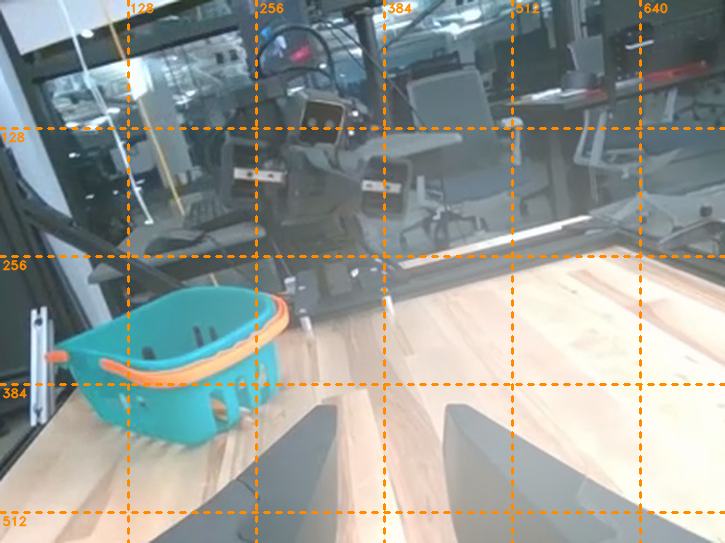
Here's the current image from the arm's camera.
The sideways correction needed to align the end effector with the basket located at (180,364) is 137 mm left.
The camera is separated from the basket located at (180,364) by 463 mm.
